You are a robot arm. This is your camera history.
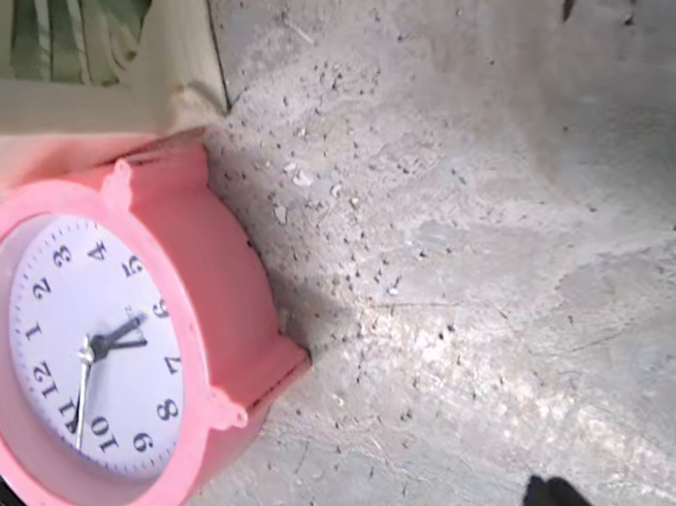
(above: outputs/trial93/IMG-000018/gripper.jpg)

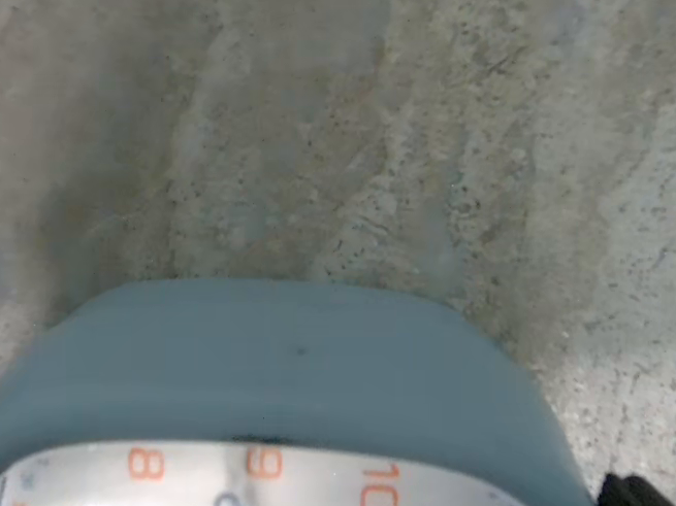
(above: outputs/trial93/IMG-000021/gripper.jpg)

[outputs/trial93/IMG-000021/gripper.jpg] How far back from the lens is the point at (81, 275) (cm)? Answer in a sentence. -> Seen from the camera, the point at (81, 275) lies at a depth of 11.7 centimetres.
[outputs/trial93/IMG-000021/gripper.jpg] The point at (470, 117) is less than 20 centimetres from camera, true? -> yes
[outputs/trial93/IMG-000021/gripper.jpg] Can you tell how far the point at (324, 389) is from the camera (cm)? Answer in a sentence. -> The z-distance from the camera to the point at (324, 389) is 9.1 centimetres.
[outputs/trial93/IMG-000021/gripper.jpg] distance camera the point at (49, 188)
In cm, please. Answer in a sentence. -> The point at (49, 188) appears at a camera distance of 11.2 centimetres.
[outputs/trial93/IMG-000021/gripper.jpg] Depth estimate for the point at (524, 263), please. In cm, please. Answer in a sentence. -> From the lens, the point at (524, 263) is about 12.2 centimetres away.
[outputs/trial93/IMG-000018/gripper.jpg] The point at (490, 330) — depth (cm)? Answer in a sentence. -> Along the camera's viewing axis, the point at (490, 330) is 20.5 centimetres out.
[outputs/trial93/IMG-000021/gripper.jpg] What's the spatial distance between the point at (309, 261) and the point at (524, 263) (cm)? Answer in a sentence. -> The actual distance between the point at (309, 261) and the point at (524, 263) is close to 3.5 centimetres.
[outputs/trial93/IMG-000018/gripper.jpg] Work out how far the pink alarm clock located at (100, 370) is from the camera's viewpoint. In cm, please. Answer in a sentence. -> The image puts the pink alarm clock located at (100, 370) at a depth of 23.0 centimetres.
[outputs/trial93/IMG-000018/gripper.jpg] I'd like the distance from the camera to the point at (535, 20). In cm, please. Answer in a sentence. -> The point at (535, 20) is at a depth of 18.4 centimetres.
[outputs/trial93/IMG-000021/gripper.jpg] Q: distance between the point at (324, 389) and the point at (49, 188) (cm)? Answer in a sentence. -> The actual distance between the point at (324, 389) and the point at (49, 188) is close to 5.7 centimetres.
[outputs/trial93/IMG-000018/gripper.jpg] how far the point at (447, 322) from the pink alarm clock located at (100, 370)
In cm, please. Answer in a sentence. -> The point at (447, 322) and the pink alarm clock located at (100, 370) sit about 11.2 centimetres from each other.
